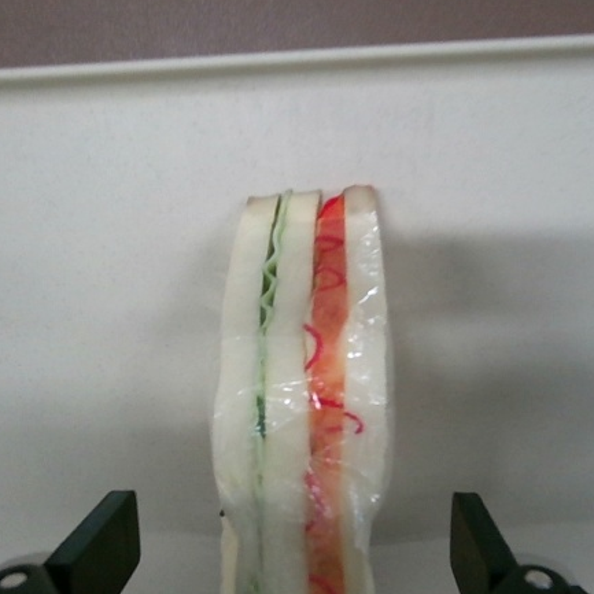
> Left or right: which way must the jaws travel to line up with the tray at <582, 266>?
right
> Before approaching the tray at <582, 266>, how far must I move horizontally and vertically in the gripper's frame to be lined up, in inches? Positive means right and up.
(4.1, 2.7)
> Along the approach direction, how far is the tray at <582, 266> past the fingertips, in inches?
1.8
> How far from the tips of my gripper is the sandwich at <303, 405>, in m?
0.039
